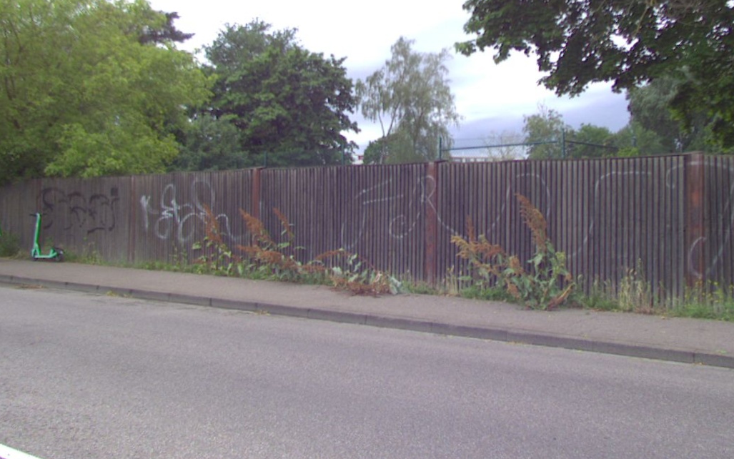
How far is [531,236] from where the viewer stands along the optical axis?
10603 millimetres

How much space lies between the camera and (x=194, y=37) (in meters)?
74.4

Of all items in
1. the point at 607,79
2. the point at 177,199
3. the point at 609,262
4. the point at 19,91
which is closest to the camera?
the point at 609,262

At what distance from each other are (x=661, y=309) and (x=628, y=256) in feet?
2.76

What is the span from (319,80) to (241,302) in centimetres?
6026

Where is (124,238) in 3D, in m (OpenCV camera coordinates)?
(-5.61, 0.19, 16.53)

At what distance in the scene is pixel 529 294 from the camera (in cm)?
1039

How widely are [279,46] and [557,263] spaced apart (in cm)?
6309

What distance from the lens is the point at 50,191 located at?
18263mm

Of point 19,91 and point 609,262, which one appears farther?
point 19,91

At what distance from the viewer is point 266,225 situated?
13.7m

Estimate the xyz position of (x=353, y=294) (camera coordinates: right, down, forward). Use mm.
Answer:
(-212, 977, 11110)

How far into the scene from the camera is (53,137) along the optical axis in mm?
17818

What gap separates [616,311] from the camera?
31.2 ft

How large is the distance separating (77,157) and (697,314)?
13.5m

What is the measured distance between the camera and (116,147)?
1787 cm

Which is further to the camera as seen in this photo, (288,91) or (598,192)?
(288,91)

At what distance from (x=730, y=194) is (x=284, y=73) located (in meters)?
59.7

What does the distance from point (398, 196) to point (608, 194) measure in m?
3.48

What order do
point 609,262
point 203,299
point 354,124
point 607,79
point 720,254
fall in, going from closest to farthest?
point 720,254 → point 609,262 → point 203,299 → point 607,79 → point 354,124

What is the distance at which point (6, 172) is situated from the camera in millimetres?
19479

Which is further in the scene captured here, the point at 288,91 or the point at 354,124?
the point at 354,124

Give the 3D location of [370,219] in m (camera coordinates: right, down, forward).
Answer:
(0.06, -0.18, 12.36)
